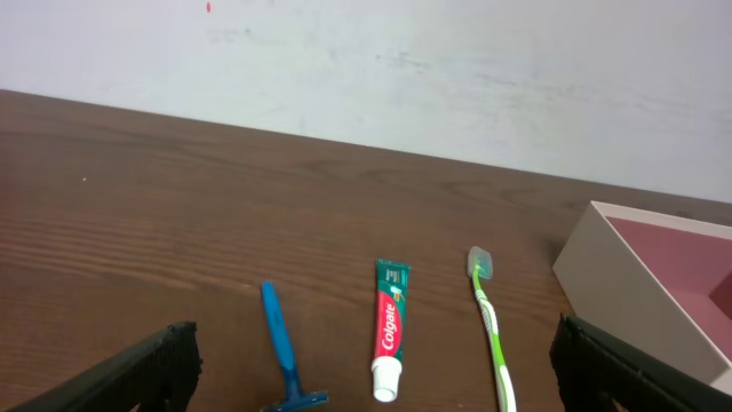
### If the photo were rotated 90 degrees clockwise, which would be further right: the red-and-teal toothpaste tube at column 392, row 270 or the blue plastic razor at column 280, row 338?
The red-and-teal toothpaste tube.

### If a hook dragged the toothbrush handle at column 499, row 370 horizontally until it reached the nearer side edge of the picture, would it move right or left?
Right.

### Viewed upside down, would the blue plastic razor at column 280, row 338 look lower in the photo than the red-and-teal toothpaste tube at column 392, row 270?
No.

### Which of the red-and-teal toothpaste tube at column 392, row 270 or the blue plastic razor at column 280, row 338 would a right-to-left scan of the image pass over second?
The blue plastic razor.

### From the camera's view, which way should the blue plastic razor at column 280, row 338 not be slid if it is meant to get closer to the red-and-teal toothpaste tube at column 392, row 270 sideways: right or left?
Left.

